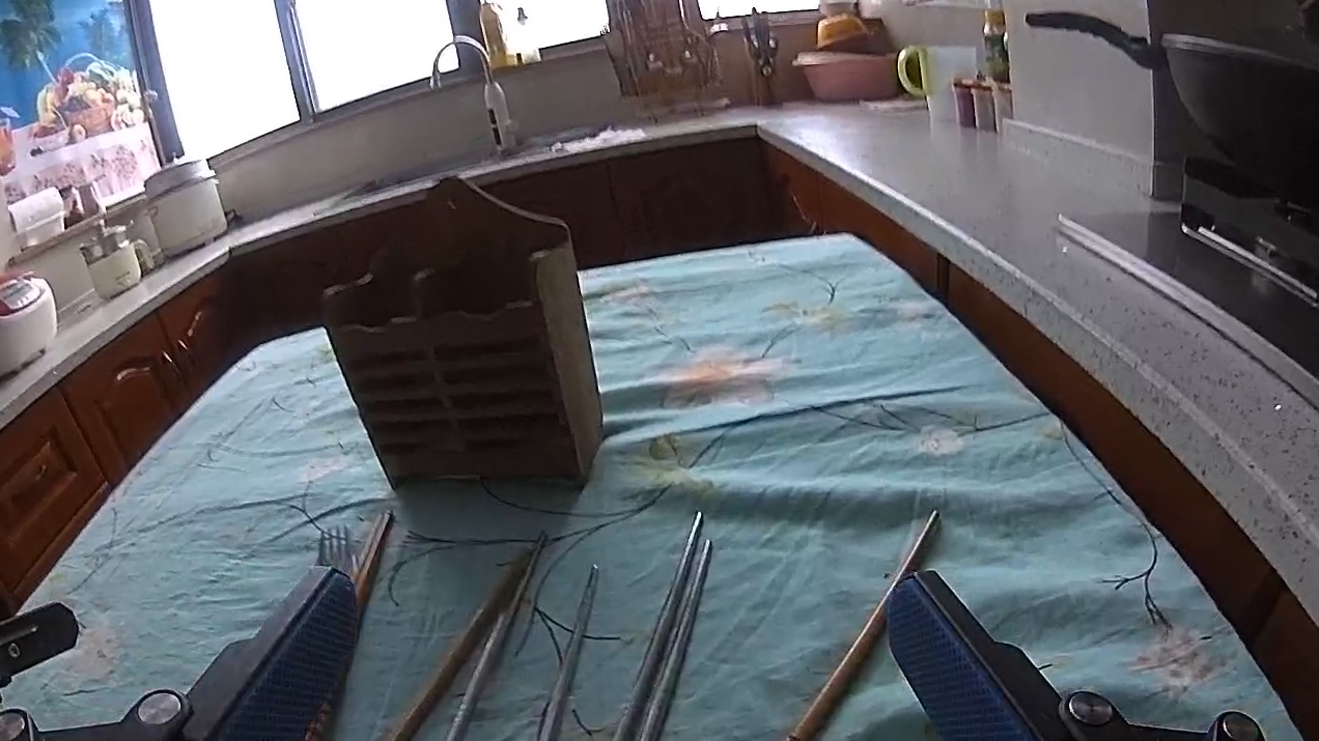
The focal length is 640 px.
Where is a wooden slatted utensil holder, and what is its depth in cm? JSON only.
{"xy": [464, 352], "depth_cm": 35.3}
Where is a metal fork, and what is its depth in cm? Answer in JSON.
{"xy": [337, 553], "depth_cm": 36.0}
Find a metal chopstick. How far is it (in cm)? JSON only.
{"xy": [580, 624], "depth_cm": 28.2}
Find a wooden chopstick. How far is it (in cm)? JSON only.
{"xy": [815, 717], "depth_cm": 21.2}
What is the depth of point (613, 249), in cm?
152.3
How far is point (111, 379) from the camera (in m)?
1.05
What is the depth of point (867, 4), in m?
1.74
